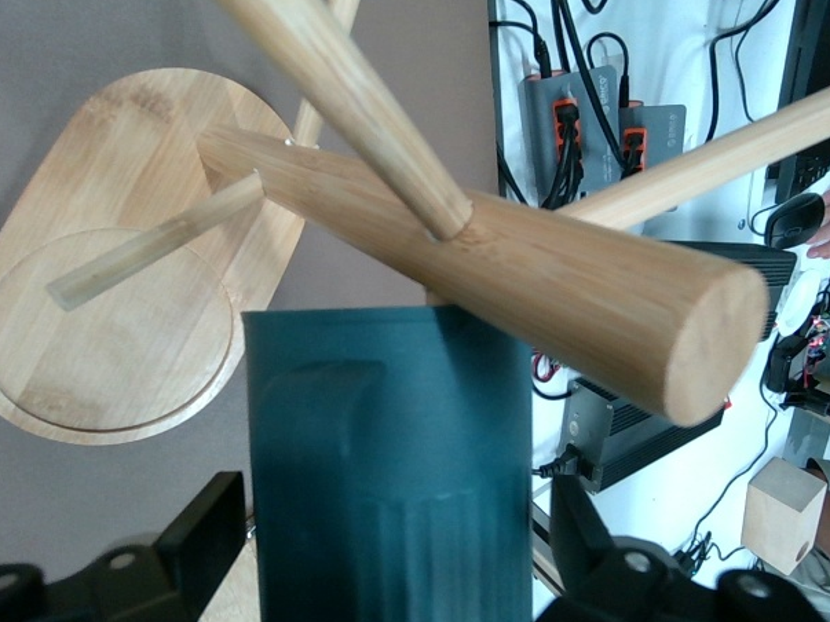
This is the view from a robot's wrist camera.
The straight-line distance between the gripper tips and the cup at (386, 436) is 6.4 cm.
